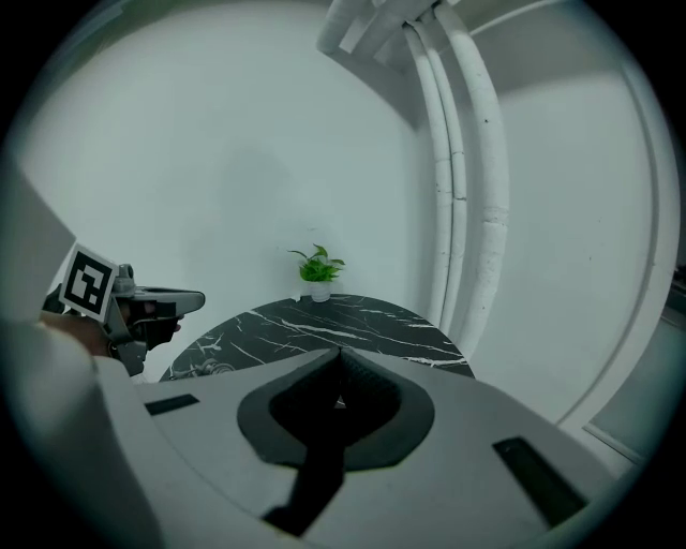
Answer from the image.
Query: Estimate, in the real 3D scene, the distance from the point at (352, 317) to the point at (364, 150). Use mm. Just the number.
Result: 733
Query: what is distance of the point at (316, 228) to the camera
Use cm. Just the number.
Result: 67.0
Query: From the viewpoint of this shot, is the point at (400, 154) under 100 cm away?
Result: Yes.
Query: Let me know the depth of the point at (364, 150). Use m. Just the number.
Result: 0.648
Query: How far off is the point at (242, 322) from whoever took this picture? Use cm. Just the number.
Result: 53.5
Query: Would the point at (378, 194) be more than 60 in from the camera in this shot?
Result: No.
